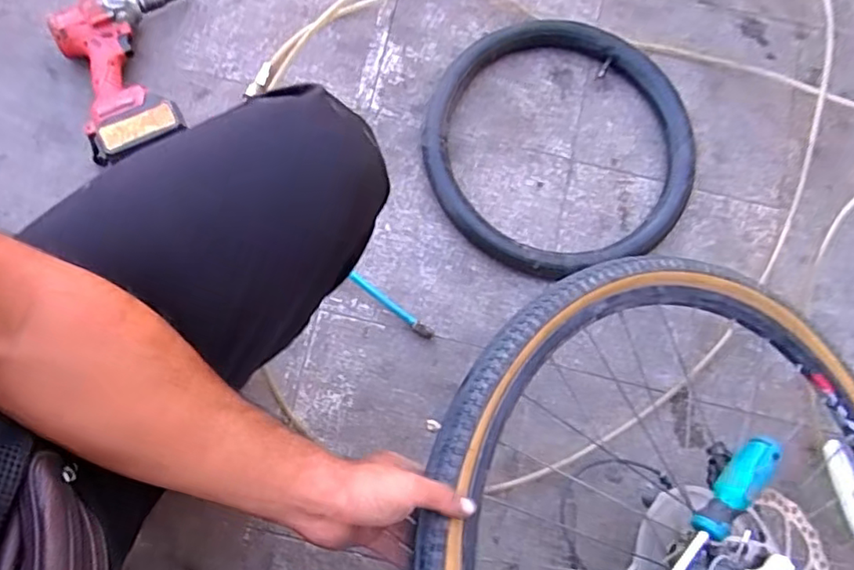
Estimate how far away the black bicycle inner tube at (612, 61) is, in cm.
84.6
